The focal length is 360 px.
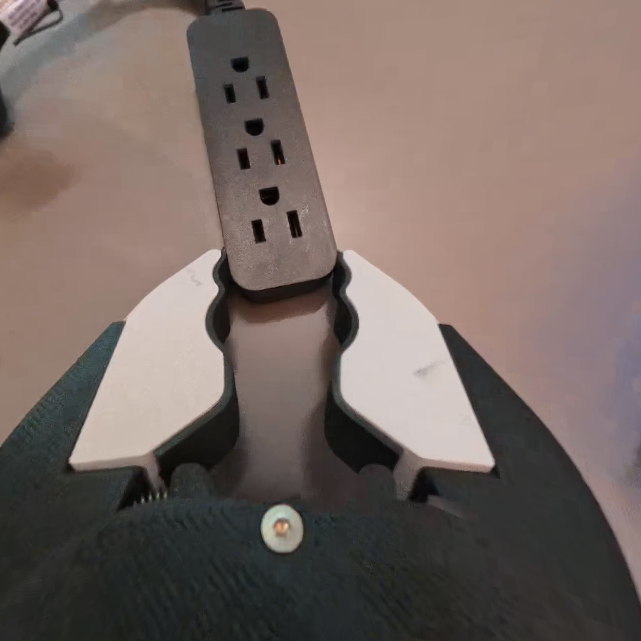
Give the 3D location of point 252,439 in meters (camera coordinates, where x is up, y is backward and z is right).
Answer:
(-0.043, -0.138, -0.026)

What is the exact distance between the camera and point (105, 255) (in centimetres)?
13.9

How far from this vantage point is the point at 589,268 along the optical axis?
158 millimetres

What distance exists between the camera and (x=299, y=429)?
14.0 cm

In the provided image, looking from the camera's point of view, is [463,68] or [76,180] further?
[463,68]

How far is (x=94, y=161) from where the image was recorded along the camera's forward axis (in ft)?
0.466

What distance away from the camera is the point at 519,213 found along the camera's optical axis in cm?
15.8

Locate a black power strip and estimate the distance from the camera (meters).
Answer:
(261, 150), 0.126 meters

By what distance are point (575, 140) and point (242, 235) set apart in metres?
0.154

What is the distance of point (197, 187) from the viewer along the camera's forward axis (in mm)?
146

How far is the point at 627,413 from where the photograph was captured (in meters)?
0.152

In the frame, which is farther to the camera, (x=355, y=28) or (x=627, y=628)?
(x=355, y=28)

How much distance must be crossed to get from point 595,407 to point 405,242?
0.092 m

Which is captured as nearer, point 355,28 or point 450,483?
point 450,483

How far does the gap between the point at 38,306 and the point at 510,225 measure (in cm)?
19.7

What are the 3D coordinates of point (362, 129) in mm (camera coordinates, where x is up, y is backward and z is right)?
(86, -156, 18)

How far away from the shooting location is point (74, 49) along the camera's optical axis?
14.6 cm

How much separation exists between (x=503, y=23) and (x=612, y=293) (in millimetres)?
135
